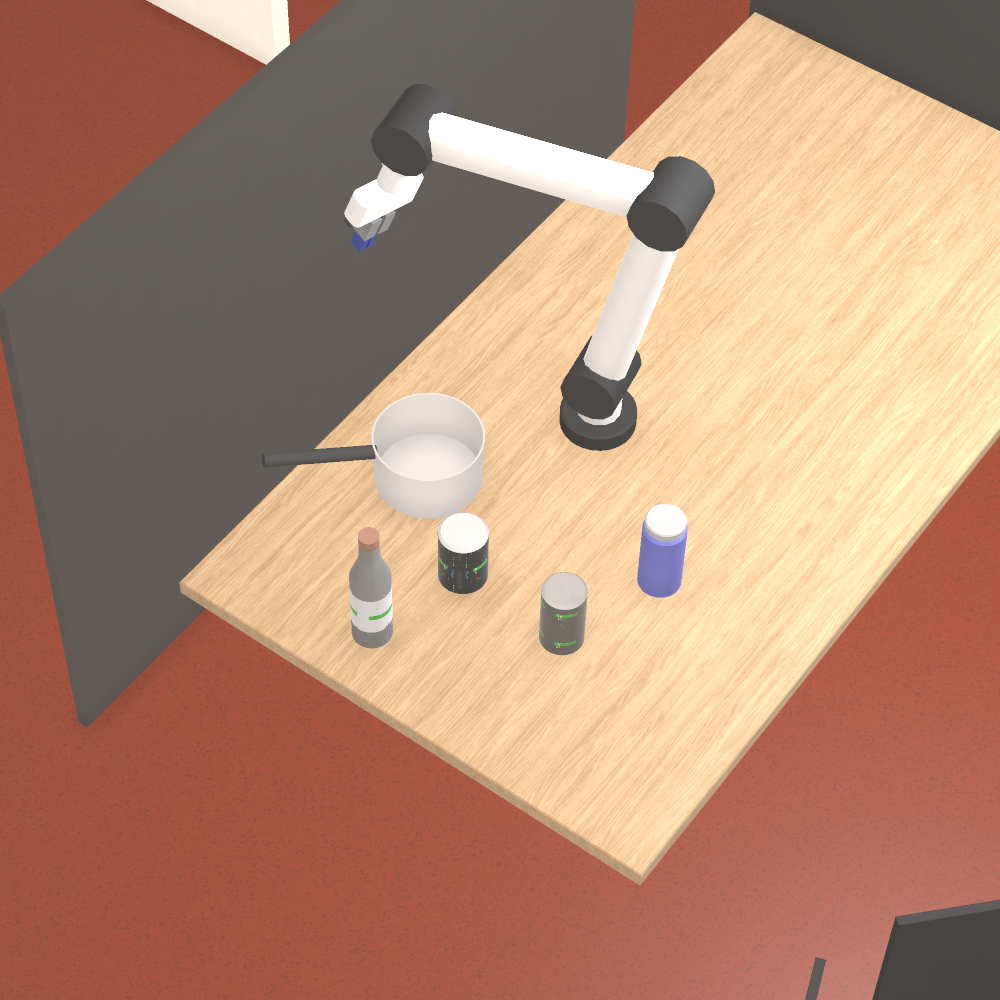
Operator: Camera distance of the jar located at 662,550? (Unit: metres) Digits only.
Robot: 3.7
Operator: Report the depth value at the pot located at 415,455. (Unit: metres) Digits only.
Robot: 4.0
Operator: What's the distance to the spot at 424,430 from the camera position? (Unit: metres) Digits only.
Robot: 4.0
